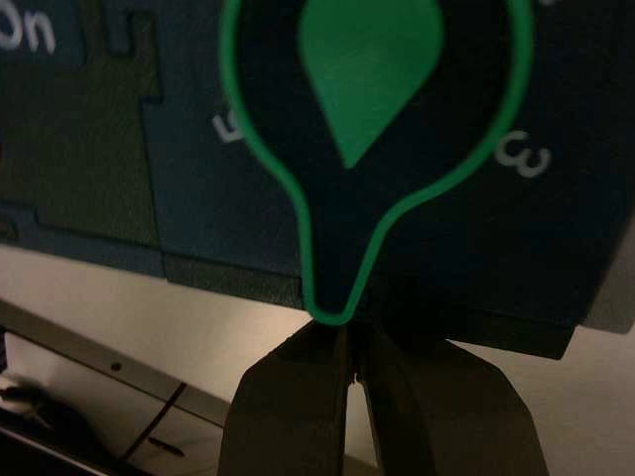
Which one is closer up, the surface at (276, 361) or the surface at (140, 443)?
surface at (276, 361)
Tell me the distance from the viewpoint to the surface at (474, 376). [inches] Just the number.
3.1
Range to the surface at (252, 448)? [inches] Just the number.
2.7
How far from the surface at (258, 424) is the surface at (464, 385)? [inches] Just the number.
1.5
What is the direct line distance between the surface at (480, 387) and the surface at (252, 448)? [inches] Just the number.
1.6
What is the depth value of the surface at (464, 385)? [inches] Just the number.
3.0
how far away is the surface at (258, 424) from the camera in this shot
[inches] Just the number.
2.8
